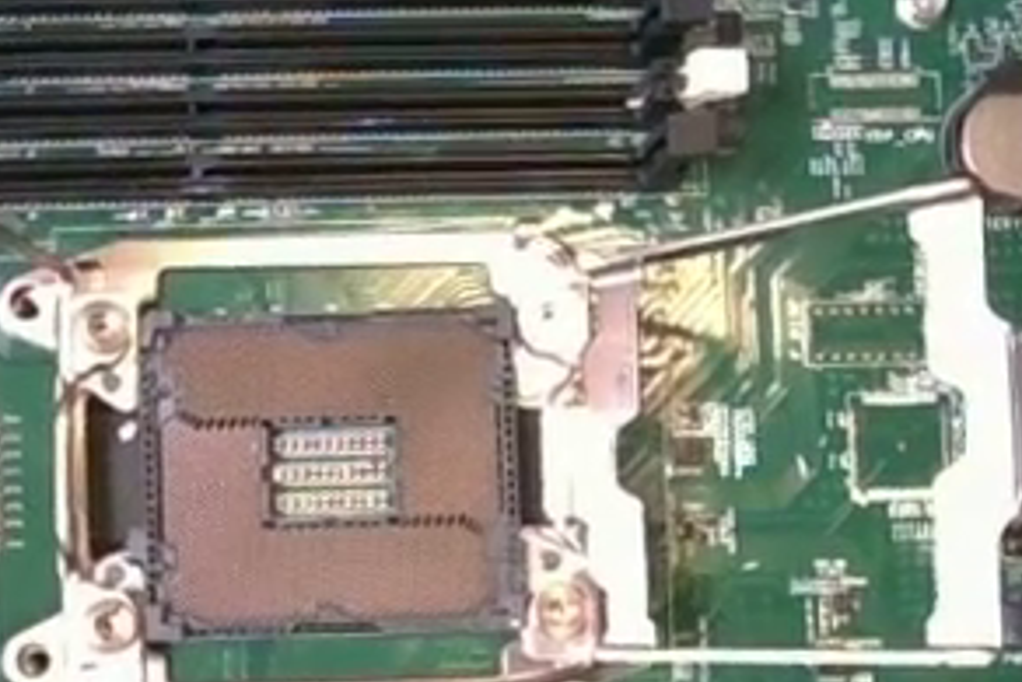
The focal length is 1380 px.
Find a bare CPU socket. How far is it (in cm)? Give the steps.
Position in the image: (337, 473)
Endpoints: (147, 478), (514, 466)
Size in the image = √((514 − 147)² + (478 − 466)²) = 367 px
True size ≈ 5.8 cm
Distance = focal length × true size / size in the image = 1380 × 5.8 / 367 = 21.8 cm
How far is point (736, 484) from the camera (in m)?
0.224
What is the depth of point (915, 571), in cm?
22.4
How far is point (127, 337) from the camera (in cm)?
21.8
